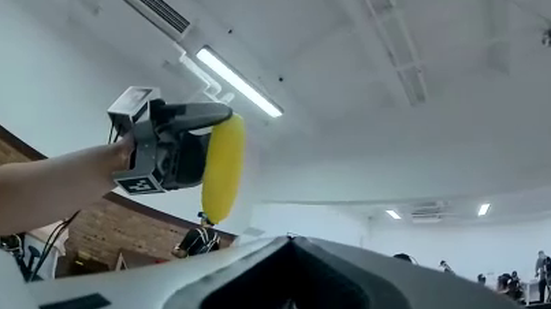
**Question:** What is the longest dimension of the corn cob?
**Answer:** Lengthwise, the corn cob comes in at around 157 mm.

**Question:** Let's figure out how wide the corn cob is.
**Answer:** The corn cob is roughly 50 mm across.

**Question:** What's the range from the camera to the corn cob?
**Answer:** Judging by eye, the corn cob is 273 mm from the camera.

